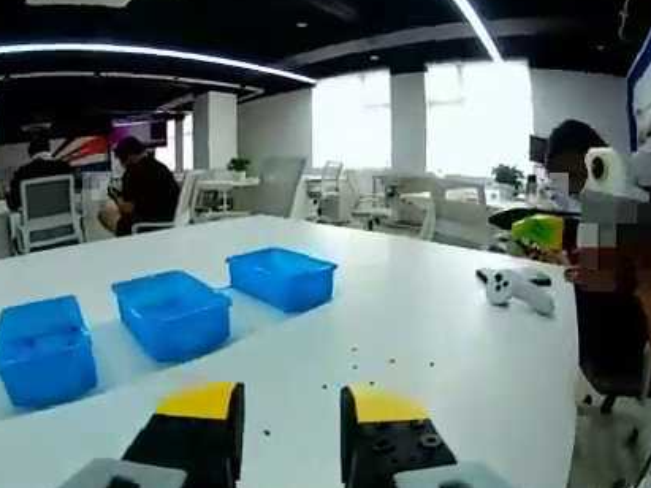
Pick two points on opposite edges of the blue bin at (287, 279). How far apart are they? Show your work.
Physical size: about 18.3 cm
Opposite edges: (229, 264), (331, 293)
Size in pixels = sqrt((331 - 229)^2 + (293 - 264)^2) = 106 px
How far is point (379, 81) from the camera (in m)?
4.658
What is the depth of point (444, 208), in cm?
207.7
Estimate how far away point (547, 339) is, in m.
0.342
